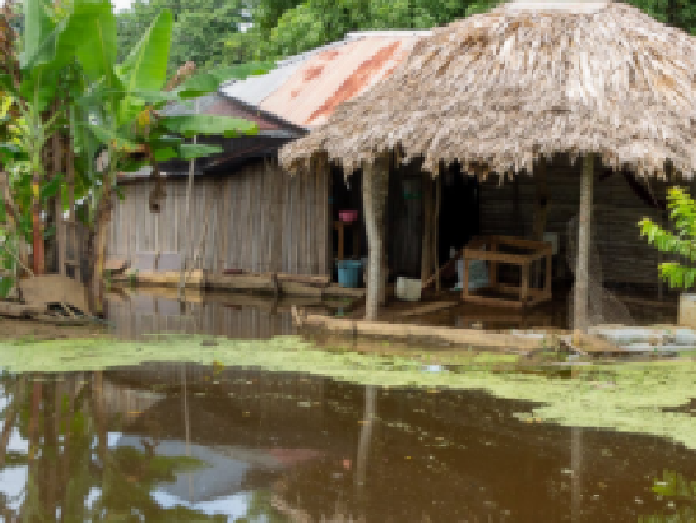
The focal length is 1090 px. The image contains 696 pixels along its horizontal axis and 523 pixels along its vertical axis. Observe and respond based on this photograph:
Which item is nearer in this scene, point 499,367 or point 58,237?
point 499,367

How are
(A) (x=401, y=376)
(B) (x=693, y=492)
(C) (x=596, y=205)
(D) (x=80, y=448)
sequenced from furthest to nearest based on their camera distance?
(C) (x=596, y=205), (A) (x=401, y=376), (D) (x=80, y=448), (B) (x=693, y=492)

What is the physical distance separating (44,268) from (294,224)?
4.48m

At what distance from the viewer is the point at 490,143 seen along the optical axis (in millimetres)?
10710

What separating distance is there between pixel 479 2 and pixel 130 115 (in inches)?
385

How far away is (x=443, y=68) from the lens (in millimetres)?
12372

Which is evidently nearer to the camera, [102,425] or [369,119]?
[102,425]

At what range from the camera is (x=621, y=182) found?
15.1 metres

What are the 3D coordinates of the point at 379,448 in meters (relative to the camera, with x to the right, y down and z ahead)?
(0.21, 1.20, 7.13)

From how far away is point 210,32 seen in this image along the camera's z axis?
1297 inches

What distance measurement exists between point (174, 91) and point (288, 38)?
11821mm

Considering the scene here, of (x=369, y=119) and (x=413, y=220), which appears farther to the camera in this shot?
(x=413, y=220)

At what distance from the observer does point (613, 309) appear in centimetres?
1177

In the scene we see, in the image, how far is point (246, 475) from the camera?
663 centimetres

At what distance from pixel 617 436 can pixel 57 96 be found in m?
7.11

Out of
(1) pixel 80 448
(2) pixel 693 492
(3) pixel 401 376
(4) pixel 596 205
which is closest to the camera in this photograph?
(2) pixel 693 492

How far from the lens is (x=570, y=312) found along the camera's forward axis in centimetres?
1279

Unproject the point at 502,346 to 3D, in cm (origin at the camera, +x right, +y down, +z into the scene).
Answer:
(156, 86, 1092)

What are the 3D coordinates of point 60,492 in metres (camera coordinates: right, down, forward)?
(-1.55, 1.26, 6.32)

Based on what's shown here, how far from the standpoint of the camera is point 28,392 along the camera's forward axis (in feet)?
29.4

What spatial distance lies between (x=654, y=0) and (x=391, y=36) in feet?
17.6

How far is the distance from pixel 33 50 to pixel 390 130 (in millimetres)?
3581

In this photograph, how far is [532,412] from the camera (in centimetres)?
801
